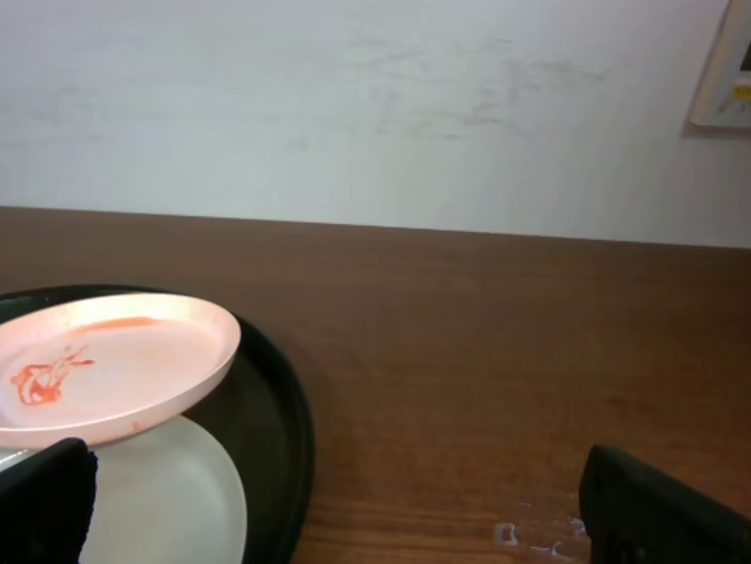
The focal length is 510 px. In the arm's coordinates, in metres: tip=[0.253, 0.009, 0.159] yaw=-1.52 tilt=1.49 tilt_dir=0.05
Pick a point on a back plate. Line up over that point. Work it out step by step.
Back plate: pixel (82, 376)
Where the gripper would land: below the picture
Error right in the picture: about -0.168 m
Error up in the picture: about 0.197 m
Picture right, in the arm's axes = (cos(yaw), sin(yaw)) = (cos(-1.52), sin(-1.52)) = (0.051, -0.999)
Picture up, in the arm's axes = (-sin(yaw), cos(yaw)) = (0.999, 0.051)
Move = error right * picture right + error up * picture up = -0.168 * (0.051, -0.999) + 0.197 * (0.999, 0.051) = (0.188, 0.178) m
Target = tip + move = (0.253, 0.009) + (0.188, 0.178) = (0.441, 0.187) m
Length of the move = sqrt(0.188^2 + 0.178^2) = 0.259 m
Already lined up (within 0.02 m)? 0.259 >= 0.02, so no
